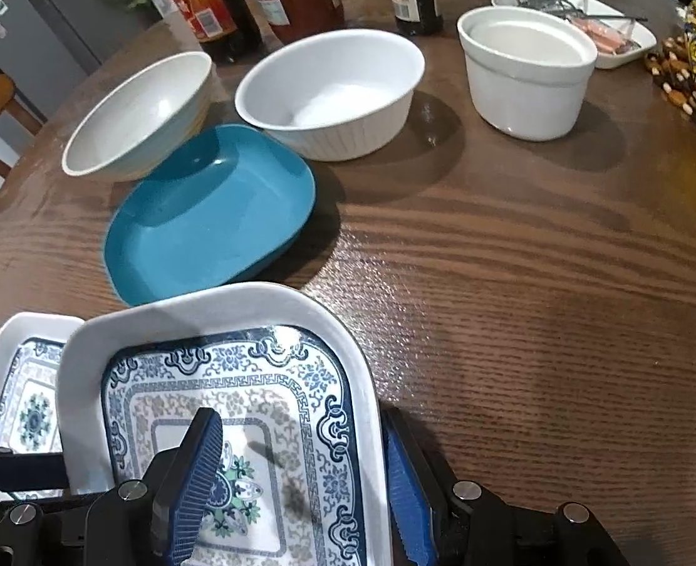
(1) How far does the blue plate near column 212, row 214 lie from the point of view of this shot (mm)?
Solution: roughly 233mm
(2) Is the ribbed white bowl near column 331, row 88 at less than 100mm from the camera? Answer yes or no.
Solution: no
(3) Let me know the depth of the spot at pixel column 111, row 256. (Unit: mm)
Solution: roughly 216mm
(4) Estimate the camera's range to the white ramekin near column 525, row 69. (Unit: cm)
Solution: roughly 16.2cm
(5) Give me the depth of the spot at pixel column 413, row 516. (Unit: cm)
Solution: roughly 7.6cm
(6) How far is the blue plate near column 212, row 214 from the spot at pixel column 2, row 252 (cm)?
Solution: roughly 31.5cm
